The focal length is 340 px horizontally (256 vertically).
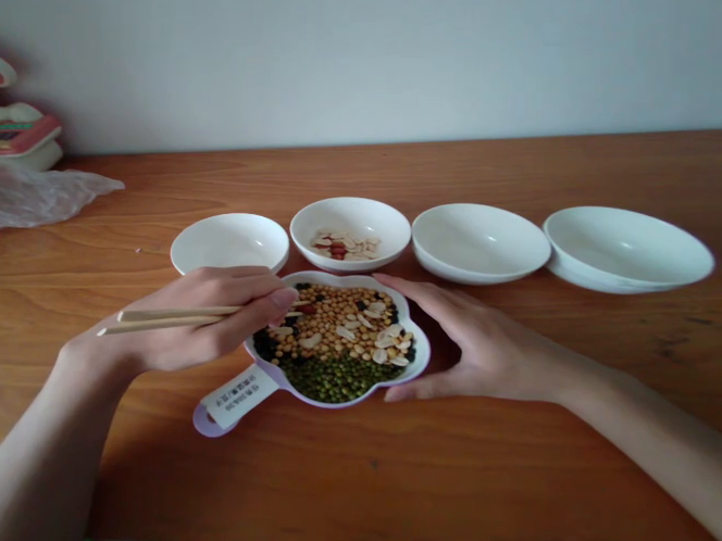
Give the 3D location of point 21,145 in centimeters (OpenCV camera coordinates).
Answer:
(-45.0, -22.1, 33.6)

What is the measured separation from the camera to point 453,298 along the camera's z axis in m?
0.31

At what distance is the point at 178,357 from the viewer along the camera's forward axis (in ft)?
0.61

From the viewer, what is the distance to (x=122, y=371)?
0.18 meters

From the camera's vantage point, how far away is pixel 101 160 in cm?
46.5

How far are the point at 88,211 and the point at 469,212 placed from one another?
48.2 centimetres

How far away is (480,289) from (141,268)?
0.36 meters

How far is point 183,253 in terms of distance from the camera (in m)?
0.30

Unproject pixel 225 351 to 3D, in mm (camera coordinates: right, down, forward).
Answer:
(-78, 62, 189)

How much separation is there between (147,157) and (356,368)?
54.1 centimetres

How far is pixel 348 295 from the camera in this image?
1.091 feet

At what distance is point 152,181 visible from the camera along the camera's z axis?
1.471 feet

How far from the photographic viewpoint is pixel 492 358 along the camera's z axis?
0.920 ft

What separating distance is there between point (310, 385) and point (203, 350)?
105mm

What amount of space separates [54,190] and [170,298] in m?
0.36

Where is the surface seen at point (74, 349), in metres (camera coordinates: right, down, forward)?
(-0.173, 0.066, 0.178)

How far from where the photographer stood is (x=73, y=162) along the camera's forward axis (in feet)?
1.47
